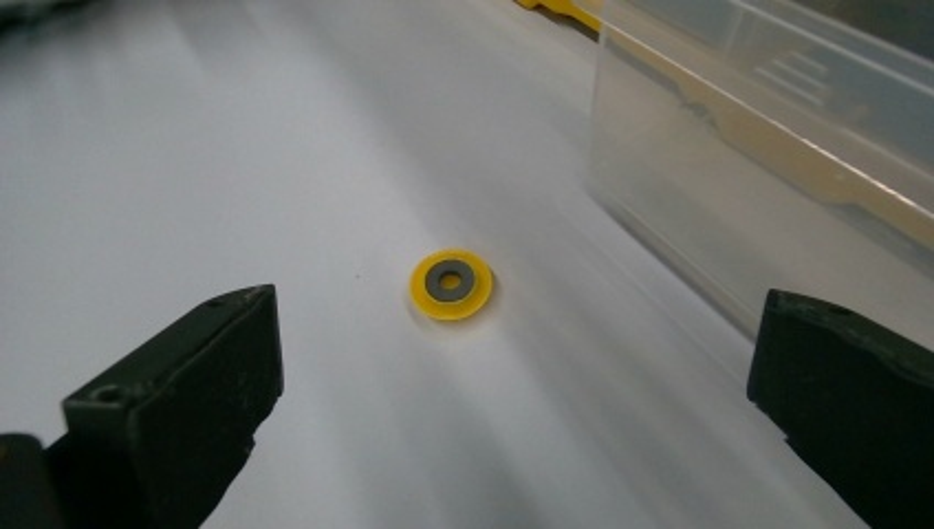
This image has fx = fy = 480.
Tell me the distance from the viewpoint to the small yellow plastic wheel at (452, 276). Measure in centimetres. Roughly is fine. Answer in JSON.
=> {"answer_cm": 17}
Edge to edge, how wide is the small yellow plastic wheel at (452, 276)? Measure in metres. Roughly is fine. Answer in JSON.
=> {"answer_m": 0.03}
